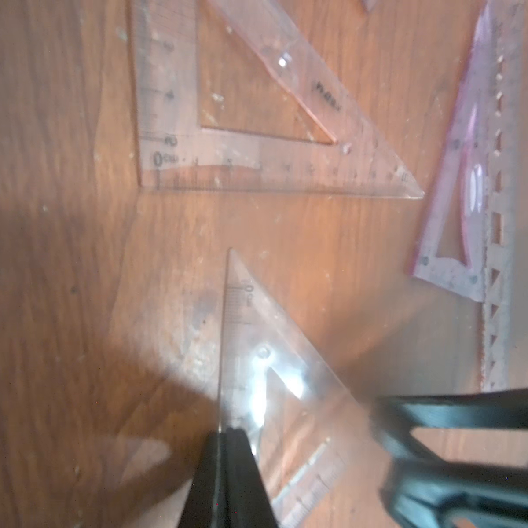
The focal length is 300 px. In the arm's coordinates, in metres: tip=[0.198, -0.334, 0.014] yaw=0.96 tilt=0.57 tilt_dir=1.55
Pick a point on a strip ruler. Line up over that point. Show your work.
Strip ruler: pixel (501, 229)
Spot straight below the gripper: (226, 432)
Error right in the image ≈ 0.165 m
Error up in the image ≈ 0.058 m
Image right, in the arm's axes = (cos(yaw), sin(yaw)) = (cos(0.96), sin(0.96)) = (0.574, 0.819)
Image up, in the arm's axes = (-sin(yaw), cos(yaw)) = (-0.819, 0.574)
Move = error right × image right + error up × image up = 0.165 × (0.574, 0.819) + 0.058 × (-0.819, 0.574) = (0.047, 0.168) m
Target = tip + move = (0.198, -0.334) + (0.047, 0.168) = (0.245, -0.166) m
Distance to move = √(0.047² + 0.168²) = 0.174 m
Lined up before moving (within 0.02 m)? 0.174 ≥ 0.02, so no
